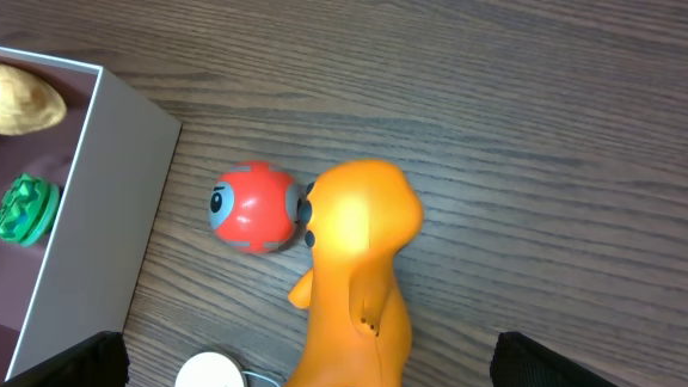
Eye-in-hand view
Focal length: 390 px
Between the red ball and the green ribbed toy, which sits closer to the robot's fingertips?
the red ball

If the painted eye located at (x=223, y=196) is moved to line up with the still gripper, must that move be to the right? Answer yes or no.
yes

